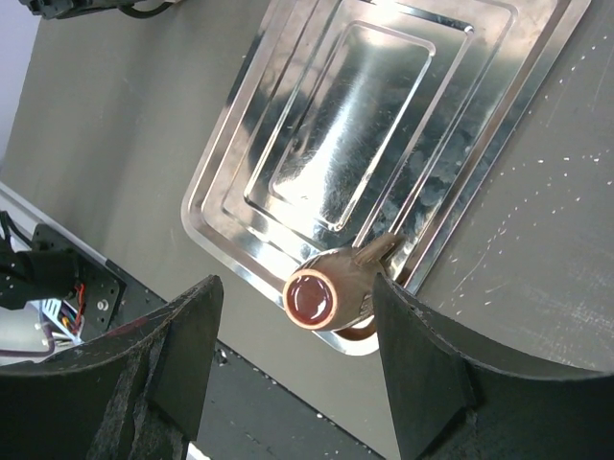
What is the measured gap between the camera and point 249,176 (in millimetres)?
385

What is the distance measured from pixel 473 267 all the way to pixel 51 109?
0.605 meters

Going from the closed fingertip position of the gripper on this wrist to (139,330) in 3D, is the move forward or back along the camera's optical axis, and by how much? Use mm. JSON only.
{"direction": "back", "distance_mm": 60}

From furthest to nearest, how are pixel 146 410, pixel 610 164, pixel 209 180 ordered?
pixel 209 180 > pixel 610 164 > pixel 146 410

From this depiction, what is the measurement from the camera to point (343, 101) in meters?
0.342

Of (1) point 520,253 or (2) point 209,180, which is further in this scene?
(2) point 209,180

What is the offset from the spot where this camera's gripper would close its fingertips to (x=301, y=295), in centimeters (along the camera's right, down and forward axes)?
(0.0, 2.3, 10.9)

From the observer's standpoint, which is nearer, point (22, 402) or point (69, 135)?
point (22, 402)

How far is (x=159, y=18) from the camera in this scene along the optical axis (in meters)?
0.452

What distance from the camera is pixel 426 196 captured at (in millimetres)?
307

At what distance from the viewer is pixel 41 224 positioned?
0.534 meters

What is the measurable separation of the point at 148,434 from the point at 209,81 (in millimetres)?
403

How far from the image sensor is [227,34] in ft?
1.326

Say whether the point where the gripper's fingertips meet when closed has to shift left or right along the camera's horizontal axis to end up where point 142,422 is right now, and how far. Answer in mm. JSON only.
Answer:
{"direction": "left", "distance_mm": 29}

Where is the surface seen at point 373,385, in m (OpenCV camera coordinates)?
(0.057, 0.131, 0.322)

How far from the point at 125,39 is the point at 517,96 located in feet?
1.521

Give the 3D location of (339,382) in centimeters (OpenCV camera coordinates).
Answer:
(2.9, 13.4, 33.6)

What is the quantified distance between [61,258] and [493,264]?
1.618 feet

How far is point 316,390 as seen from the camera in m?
0.345

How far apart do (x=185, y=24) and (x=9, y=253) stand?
0.324 meters

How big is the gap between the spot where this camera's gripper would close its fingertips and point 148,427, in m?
0.080

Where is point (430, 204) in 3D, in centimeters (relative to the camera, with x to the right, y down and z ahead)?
(10.0, -2.3, 30.5)

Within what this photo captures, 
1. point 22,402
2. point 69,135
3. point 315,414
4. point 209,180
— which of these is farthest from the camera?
point 69,135

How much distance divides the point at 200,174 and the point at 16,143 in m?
0.399

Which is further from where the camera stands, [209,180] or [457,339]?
[209,180]

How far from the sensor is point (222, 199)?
1.311ft

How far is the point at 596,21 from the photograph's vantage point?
0.261 metres
